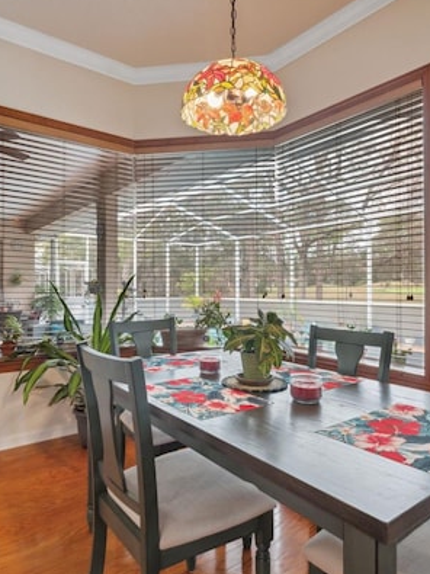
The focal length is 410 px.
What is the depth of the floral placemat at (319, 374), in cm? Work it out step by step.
Edges: (278, 370), (357, 383)
Physical span ≈ 35.5 cm
Span in the image = sqrt((357 - 278)^2 + (383 - 370)^2) = 80 px
Depth = focal length * physical span / span in the image = 410 * 35.5 / 80 = 181.9 cm
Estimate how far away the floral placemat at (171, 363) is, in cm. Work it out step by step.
Edges: (144, 364), (198, 359)
Physical span ≈ 27.5 cm
Span in the image = sqrt((198 - 144)^2 + (364 - 359)^2) = 54 px
Depth = focal length * physical span / span in the image = 410 * 27.5 / 54 = 208.8 cm
